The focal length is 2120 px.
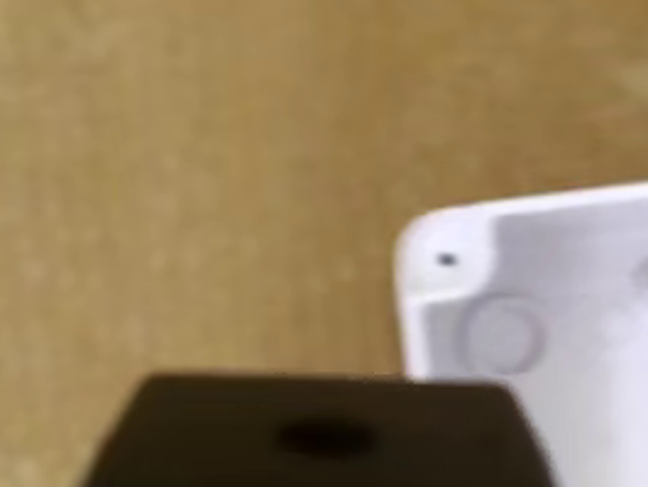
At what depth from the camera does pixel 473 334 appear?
0.986ft

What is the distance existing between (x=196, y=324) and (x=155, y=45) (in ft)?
0.133

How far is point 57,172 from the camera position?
304mm

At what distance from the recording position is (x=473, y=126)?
1.009 feet

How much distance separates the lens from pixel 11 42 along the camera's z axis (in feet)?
0.996

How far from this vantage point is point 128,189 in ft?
0.999

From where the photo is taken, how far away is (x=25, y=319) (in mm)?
311

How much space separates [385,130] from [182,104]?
0.096ft

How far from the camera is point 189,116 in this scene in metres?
0.305

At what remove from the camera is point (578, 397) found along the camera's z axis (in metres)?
0.302

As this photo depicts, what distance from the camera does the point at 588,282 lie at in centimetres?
30.3

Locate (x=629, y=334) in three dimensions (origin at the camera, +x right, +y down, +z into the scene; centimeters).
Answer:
(4.4, 1.3, 30.3)

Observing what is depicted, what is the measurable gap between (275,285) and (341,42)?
0.120ft

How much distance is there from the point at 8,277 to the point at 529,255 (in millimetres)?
76

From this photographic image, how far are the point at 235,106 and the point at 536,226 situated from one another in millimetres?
46

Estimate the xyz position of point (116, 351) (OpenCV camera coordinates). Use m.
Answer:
(-0.030, 0.016, 0.310)

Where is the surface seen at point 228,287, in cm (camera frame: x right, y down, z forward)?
(-1.4, 0.6, 30.6)

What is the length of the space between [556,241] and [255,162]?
0.045 m
